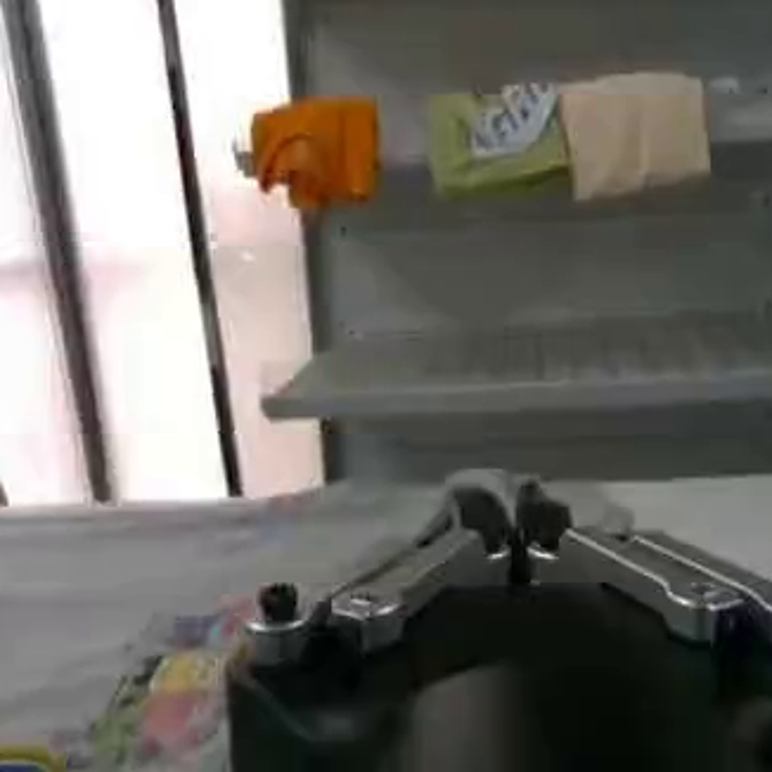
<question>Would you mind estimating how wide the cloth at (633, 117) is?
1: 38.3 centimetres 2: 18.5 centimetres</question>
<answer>2</answer>
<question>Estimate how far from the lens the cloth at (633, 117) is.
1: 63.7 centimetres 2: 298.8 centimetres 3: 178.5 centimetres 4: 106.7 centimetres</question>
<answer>4</answer>
